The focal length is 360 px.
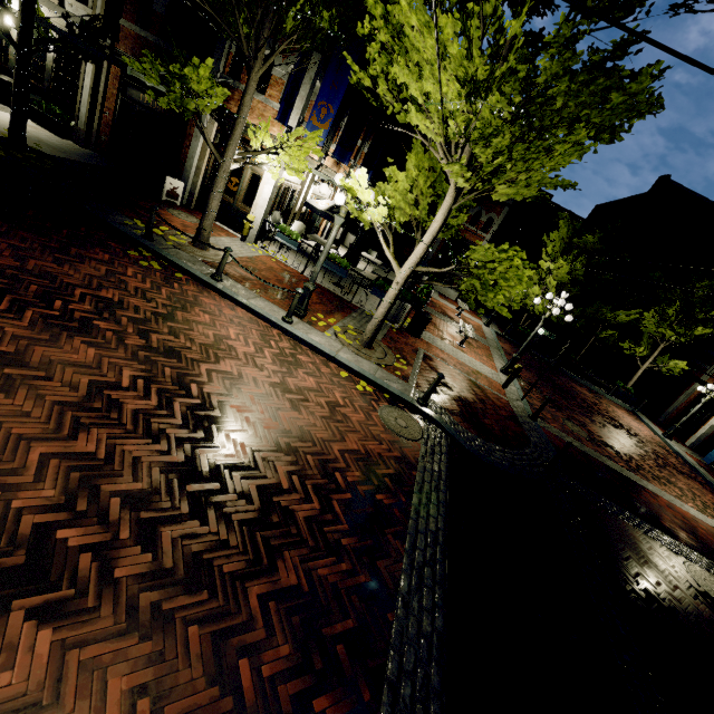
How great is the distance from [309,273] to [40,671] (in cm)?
1143

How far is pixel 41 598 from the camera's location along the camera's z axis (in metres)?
2.60

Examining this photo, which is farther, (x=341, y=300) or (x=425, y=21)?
(x=341, y=300)

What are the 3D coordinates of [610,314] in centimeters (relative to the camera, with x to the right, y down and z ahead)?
(1486, -252, 2091)

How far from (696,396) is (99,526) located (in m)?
29.7

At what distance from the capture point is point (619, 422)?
689 inches

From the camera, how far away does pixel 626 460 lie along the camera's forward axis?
12.6 meters

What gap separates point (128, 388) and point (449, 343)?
11723 millimetres

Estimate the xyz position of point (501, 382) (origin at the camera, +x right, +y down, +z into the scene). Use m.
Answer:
(5.24, 0.91, 12.94)

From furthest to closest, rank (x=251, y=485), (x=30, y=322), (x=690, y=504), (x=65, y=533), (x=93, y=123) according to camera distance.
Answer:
(x=93, y=123)
(x=690, y=504)
(x=30, y=322)
(x=251, y=485)
(x=65, y=533)

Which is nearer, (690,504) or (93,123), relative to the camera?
(690,504)

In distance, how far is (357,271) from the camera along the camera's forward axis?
12.1 m

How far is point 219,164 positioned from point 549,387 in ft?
52.1

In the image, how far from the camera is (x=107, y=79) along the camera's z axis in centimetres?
1236

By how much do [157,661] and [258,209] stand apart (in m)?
12.3

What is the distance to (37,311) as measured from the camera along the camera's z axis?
199 inches

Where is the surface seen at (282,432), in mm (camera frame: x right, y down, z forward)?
(-1110, 1127, 5344)

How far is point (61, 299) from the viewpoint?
18.1 feet

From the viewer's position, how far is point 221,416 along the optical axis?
5.02m

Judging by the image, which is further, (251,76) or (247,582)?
(251,76)

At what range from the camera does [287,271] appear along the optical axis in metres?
12.1

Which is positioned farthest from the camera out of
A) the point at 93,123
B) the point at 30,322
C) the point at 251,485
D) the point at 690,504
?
the point at 93,123

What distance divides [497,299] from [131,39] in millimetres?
14606
